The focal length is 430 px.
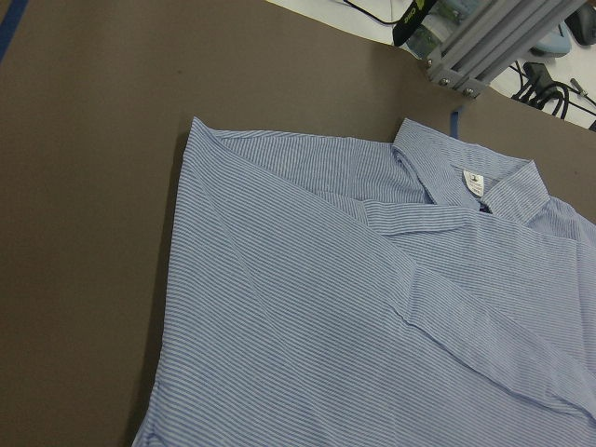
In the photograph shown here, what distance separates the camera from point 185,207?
0.303m

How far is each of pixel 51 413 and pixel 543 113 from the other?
59.1 cm

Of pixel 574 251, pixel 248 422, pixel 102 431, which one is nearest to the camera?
pixel 102 431

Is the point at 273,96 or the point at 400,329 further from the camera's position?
the point at 273,96

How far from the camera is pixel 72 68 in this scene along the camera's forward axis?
0.315m

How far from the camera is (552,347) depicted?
0.390 m

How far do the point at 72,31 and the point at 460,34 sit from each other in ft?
1.142

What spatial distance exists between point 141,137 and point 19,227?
101 mm

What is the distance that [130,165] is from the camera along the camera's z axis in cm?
30.4

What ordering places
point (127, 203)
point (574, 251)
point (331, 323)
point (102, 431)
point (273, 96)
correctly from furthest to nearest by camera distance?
point (574, 251)
point (273, 96)
point (331, 323)
point (127, 203)
point (102, 431)

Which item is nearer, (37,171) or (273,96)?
(37,171)

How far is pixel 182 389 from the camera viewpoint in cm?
25.9

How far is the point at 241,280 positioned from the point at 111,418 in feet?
0.369

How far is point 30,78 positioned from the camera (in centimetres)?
29.9

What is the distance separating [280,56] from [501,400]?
0.351 metres

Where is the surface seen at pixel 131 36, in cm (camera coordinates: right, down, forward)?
(-13.3, -15.1, 34.5)

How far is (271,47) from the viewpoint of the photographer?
40.0 centimetres

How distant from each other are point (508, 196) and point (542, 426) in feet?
0.716

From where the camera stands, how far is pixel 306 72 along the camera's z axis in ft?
1.334

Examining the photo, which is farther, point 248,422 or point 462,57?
point 462,57

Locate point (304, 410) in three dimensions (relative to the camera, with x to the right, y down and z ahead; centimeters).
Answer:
(0.4, 12.1, 28.4)

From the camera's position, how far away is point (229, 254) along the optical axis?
305mm

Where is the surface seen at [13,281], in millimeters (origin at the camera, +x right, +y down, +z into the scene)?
(-164, 32, 249)
